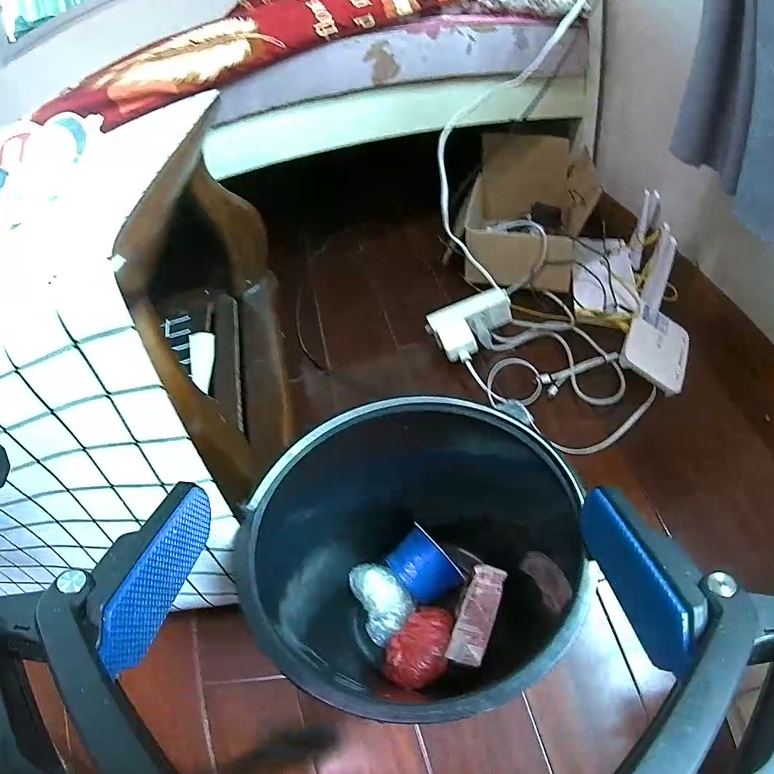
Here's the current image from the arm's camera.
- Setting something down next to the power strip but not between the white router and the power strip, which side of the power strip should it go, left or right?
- Left
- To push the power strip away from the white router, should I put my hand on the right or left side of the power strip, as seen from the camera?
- Right
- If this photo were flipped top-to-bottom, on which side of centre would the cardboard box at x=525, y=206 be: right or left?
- Right
